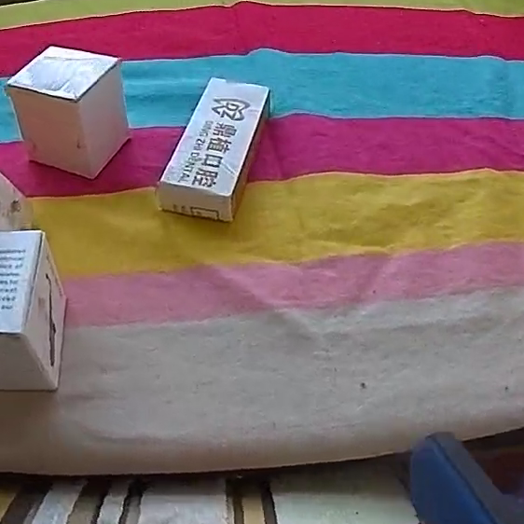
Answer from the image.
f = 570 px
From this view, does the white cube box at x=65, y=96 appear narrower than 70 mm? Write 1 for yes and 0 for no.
1
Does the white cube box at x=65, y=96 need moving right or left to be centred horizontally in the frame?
Right
